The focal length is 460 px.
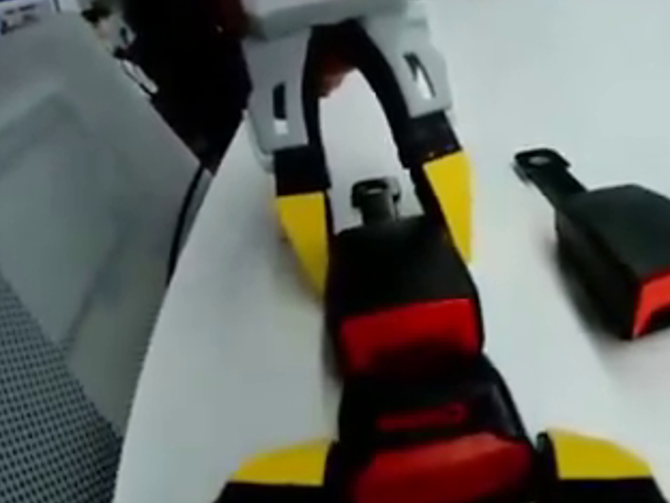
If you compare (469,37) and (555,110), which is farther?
(469,37)

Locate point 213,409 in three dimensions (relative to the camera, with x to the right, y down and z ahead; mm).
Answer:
(-49, 60, 165)

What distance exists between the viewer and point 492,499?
98 mm

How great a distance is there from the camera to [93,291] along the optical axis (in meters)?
0.22

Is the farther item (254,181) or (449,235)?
(254,181)

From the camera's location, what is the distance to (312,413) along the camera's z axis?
153 mm

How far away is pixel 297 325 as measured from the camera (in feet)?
0.63

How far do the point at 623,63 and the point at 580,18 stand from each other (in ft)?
1.11

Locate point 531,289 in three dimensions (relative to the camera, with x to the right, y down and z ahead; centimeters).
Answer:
(7.9, 1.6, 17.2)

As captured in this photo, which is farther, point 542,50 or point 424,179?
point 542,50

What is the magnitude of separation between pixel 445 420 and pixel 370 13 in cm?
17.2

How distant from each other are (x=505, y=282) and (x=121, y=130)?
0.923ft

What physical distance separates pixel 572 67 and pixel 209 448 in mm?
475

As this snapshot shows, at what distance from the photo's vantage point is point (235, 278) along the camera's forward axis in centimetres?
23.5

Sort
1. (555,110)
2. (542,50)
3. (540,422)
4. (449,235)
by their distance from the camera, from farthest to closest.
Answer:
(542,50) → (555,110) → (449,235) → (540,422)

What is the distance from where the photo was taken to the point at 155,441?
15.8 cm

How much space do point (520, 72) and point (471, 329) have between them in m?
0.39

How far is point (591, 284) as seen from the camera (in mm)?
152

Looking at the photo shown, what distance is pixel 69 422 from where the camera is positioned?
0.17m

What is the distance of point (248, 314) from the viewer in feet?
0.68

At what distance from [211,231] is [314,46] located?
0.14m

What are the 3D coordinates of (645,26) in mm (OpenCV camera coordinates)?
(477, -365, 533)

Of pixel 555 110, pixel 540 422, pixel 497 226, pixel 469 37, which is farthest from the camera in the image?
pixel 469 37
